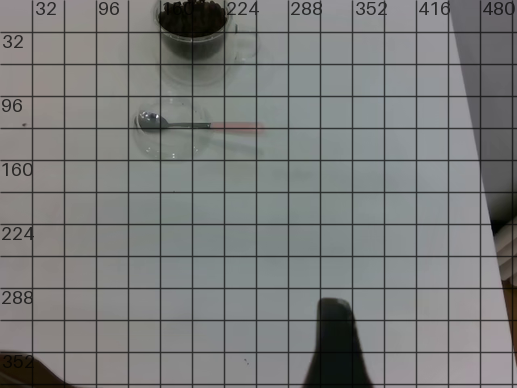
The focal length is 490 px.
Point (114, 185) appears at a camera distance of 511 mm.
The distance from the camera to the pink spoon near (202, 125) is 553 mm.
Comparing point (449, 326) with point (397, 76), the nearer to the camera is point (449, 326).
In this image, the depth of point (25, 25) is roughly 601 mm.
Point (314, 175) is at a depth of 535 mm.
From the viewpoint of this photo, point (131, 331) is 443 mm away.
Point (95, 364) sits 428 mm from the camera.
